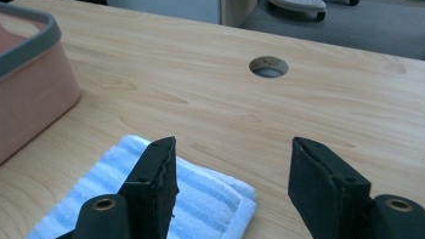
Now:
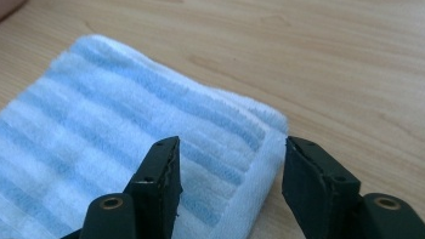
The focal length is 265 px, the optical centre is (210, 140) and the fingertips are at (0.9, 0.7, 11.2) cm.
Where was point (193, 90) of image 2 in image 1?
[196, 172]
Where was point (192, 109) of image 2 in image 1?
[196, 185]
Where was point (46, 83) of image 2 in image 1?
[103, 167]
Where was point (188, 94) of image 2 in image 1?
[193, 175]
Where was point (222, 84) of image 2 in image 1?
[214, 164]
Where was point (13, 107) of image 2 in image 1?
[83, 183]
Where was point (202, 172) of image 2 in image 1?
[202, 224]
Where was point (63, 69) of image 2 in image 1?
[113, 157]
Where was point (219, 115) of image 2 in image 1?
[212, 189]
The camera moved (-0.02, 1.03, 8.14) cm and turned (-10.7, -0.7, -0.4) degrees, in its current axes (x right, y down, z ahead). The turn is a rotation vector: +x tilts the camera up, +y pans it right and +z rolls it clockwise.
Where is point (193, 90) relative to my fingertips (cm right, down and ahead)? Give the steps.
In image 1: (196, 172)
Lens distortion: small
With the camera's turn undone = (196, 172) rotated by (10.7, 0.7, 0.4) degrees = (199, 122)
Disparity in y = 122 - 90 = 32 px
Pixels from centre = 122 - 140 = -18 px
Depth = (focal length · move down - pixels from centre · move ahead) / disparity = (265 · 1.03 - (-18) · 8.14) / 32 = (272.95 - (-146.52)) / 32 = 419.47 / 32 = 13.1 cm
Right of the camera = (x - centre x) · depth / focal length = (193 - 210) · 13.1 / 265 = -0.8 cm
Down from the camera = (y - centre y) · depth / focal length = (90 - 140) · 13.1 / 265 = -2.5 cm
From the fingertips = (right, down, depth) - fingertips = (-0.8, -2.5, 13.1) - (0.9, 0.7, 11.2) = (-1.7, -3.2, 1.9) cm
Is that point where the fingertips would close? no
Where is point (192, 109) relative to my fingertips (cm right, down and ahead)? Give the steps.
In image 1: (196, 185)
Lens distortion: small
With the camera's turn undone = (196, 185) rotated by (10.7, 0.7, 0.4) degrees = (199, 135)
Disparity in y = 135 - 109 = 26 px
Pixels from centre = 135 - 140 = -5 px
Depth = (focal length · move down - pixels from centre · move ahead) / disparity = (265 · 1.03 - (-5) · 8.14) / 26 = (272.95 - (-40.7)) / 26 = 313.65 / 26 = 12.1 cm
Right of the camera = (x - centre x) · depth / focal length = (192 - 210) · 12.1 / 265 = -0.8 cm
Down from the camera = (y - centre y) · depth / focal length = (109 - 140) · 12.1 / 265 = -1.4 cm
From the fingertips = (right, down, depth) - fingertips = (-0.8, -1.4, 12.1) - (0.9, 0.7, 11.2) = (-1.7, -2.1, 0.9) cm
Is that point where the fingertips would close? maybe
